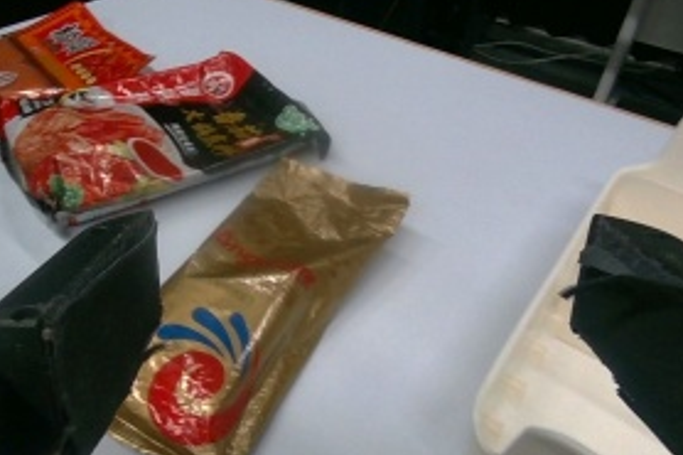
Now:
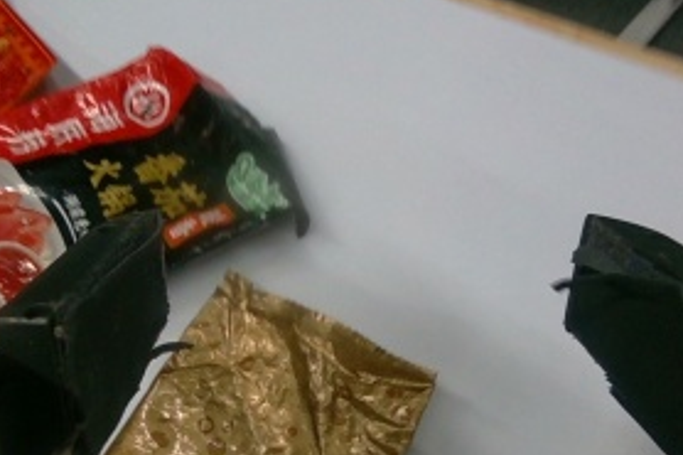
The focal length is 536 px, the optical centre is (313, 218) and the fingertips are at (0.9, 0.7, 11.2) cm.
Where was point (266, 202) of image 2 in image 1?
[304, 127]
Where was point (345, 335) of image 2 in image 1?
[356, 189]
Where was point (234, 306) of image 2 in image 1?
[287, 174]
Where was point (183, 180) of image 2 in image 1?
[245, 124]
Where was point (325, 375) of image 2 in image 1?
[343, 208]
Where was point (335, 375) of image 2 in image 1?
[349, 208]
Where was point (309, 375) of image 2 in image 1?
[334, 208]
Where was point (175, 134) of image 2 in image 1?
[237, 101]
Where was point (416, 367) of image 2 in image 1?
[398, 197]
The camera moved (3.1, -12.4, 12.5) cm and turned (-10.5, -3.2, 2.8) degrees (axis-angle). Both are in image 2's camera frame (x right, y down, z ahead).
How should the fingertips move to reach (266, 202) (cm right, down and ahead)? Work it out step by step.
In image 1: (304, 127)
Lens distortion: small
Without the rotation = (304, 127) rotated by (10.5, 3.2, -2.8) degrees = (327, 21)
Parallax in y = 21 - 202 = -181 px
Pixels from centre = 21 - 218 = -197 px
Depth = (focal length * move down - pixels from centre * move ahead) / parallax = (536 * (-12.4) - (-197) * 12.5) / (-181) = (-6646.4 - (-2462.5)) / (-181) = -4183.9 / (-181) = 23.1 cm
Right of the camera = (x - centre x) * depth / focal length = (266 - 313) * 23.1 / 536 = -2.0 cm
Down from the camera = (y - centre y) * depth / focal length = (202 - 218) * 23.1 / 536 = -0.7 cm
From the fingertips = (right, down, depth) - fingertips = (-2.0, -0.7, 23.1) - (0.9, 0.7, 11.2) = (-2.9, -1.4, 11.9) cm
Between the fingers? no
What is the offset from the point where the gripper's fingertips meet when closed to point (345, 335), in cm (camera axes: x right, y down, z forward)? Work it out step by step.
In image 1: (356, 189)
Lens distortion: small
Without the rotation = (356, 189) rotated by (10.5, 3.2, -2.8) degrees = (384, 85)
Parallax in y = 85 - 335 = -250 px
Pixels from centre = 85 - 218 = -133 px
Depth = (focal length * move down - pixels from centre * move ahead) / parallax = (536 * (-12.4) - (-133) * 12.5) / (-250) = (-6646.4 - (-1662.5)) / (-250) = -4983.9 / (-250) = 19.9 cm
Right of the camera = (x - centre x) * depth / focal length = (345 - 313) * 19.9 / 536 = 1.2 cm
Down from the camera = (y - centre y) * depth / focal length = (335 - 218) * 19.9 / 536 = 4.3 cm
From the fingertips = (right, down, depth) - fingertips = (1.2, 4.3, 19.9) - (0.9, 0.7, 11.2) = (0.3, 3.6, 8.7) cm
Between the fingers? no
